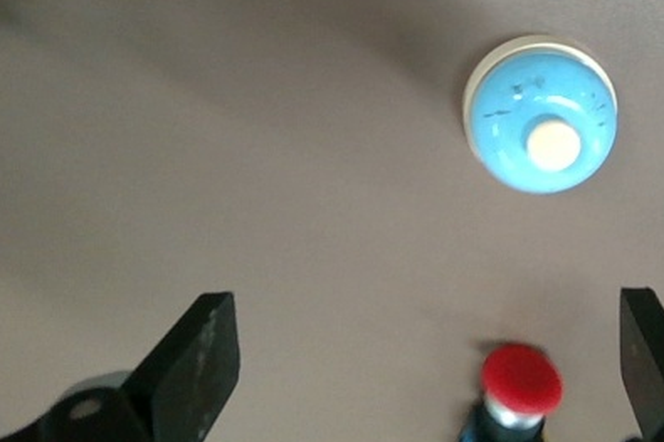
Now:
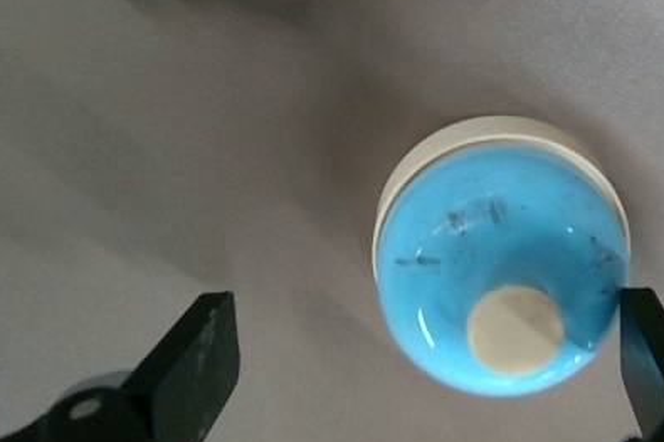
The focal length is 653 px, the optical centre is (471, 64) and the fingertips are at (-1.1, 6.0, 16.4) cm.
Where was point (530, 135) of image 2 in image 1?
[554, 43]
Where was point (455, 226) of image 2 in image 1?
[517, 93]
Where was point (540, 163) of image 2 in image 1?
[561, 58]
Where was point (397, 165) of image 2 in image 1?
[477, 65]
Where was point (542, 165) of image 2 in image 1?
[562, 59]
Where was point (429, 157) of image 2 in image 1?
[498, 58]
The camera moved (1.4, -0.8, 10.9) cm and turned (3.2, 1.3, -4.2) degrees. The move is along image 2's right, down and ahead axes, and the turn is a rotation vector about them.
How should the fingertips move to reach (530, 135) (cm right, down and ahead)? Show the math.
Same point in image 1: (554, 43)
Lens distortion: small
Without the rotation = (554, 43) rotated by (-3.2, -1.3, 4.2) degrees = (539, 85)
Shift in y = 85 - 135 = -50 px
Pixels from centre = 85 - 64 = 21 px
Depth = (focal length * move down - pixels from centre * move ahead) / shift = (653 * (-0.8) - 21 * 10.9) / (-50) = (-522.4 - 228.9) / (-50) = -751.3 / (-50) = 15.0 cm
Right of the camera = (x - centre x) * depth / focal length = (530 - 471) * 15.0 / 653 = 1.4 cm
Down from the camera = (y - centre y) * depth / focal length = (135 - 64) * 15.0 / 653 = 1.6 cm
From the fingertips = (right, down, depth) - fingertips = (1.4, 1.6, 15.0) - (-1.1, 6.0, 16.4) = (2.5, -4.4, -1.4) cm
Between the fingers? no
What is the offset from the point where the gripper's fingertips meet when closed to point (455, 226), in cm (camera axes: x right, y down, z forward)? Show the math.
Same point in image 1: (517, 93)
Lens distortion: small
Without the rotation = (517, 93) rotated by (-3.2, -1.3, 4.2) degrees = (499, 132)
Shift in y = 132 - 226 = -94 px
Pixels from centre = 132 - 64 = 68 px
Depth = (focal length * move down - pixels from centre * move ahead) / shift = (653 * (-0.8) - 68 * 10.9) / (-94) = (-522.4 - 741.2) / (-94) = -1263.6 / (-94) = 13.4 cm
Right of the camera = (x - centre x) * depth / focal length = (455 - 471) * 13.4 / 653 = -0.3 cm
Down from the camera = (y - centre y) * depth / focal length = (226 - 64) * 13.4 / 653 = 3.3 cm
From the fingertips = (right, down, depth) - fingertips = (-0.3, 3.3, 13.4) - (-1.1, 6.0, 16.4) = (0.8, -2.7, -3.0) cm
Between the fingers? no
